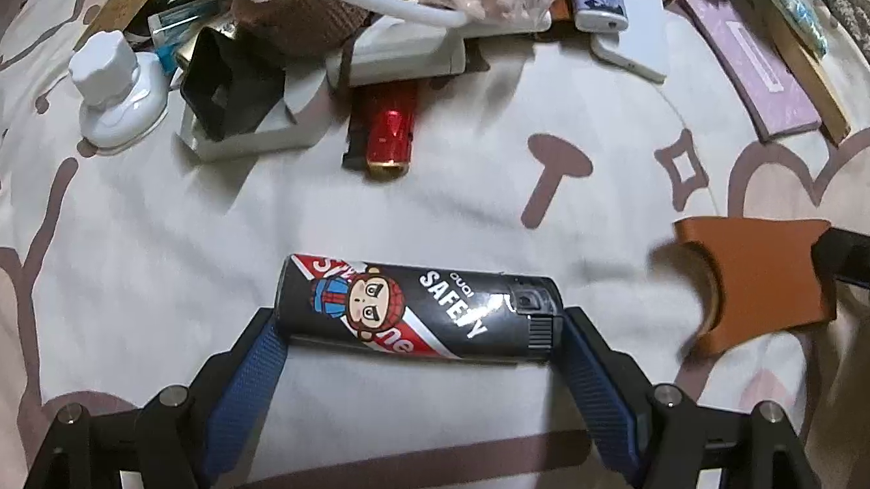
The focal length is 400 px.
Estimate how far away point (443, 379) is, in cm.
10.4
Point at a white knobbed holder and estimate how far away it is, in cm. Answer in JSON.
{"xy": [116, 94], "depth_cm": 12.4}
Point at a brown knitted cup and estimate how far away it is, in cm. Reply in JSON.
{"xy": [303, 2], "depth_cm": 9.9}
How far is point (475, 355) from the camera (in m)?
0.100
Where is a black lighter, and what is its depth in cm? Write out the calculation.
Pixel: (420, 312)
Edges: (414, 358), (423, 267)
Apparent size = sqrt((423 - 414)^2 + (358 - 267)^2) = 91 px
Real size: about 2.5 cm
Depth = focal length * real size / apparent size = 400 * 2.5 / 91 = 11.0 cm
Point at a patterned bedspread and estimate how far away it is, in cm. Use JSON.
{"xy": [159, 231], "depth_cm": 12.2}
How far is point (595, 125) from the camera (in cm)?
13.5
